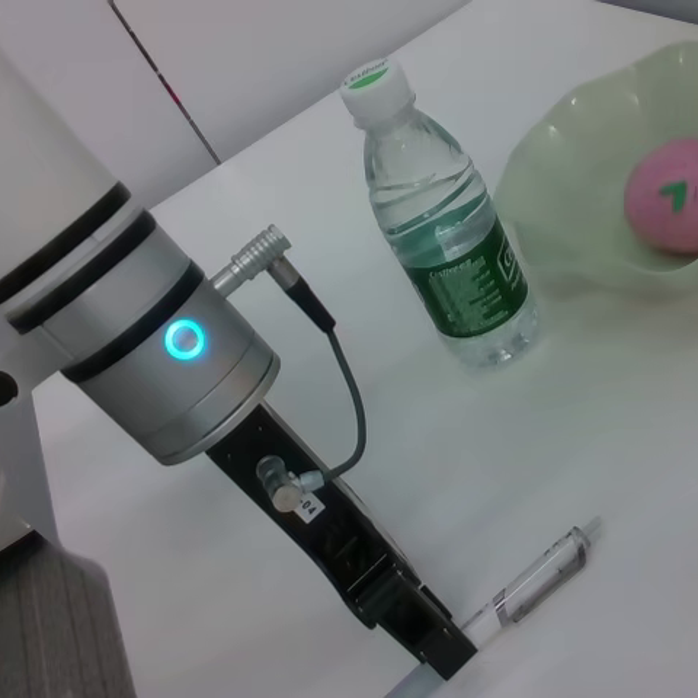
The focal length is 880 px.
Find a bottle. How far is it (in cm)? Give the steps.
Pixel: (432, 204)
Opposite edges: (366, 64), (505, 361)
Apparent size = √((505 - 366)² + (361 - 64)²) = 328 px
True size ≈ 18.2 cm
Distance = focal length × true size / apparent size = 880 × 18.2 / 328 = 48.8 cm
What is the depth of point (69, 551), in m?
0.546
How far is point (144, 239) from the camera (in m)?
0.288
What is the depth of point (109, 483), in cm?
57.9
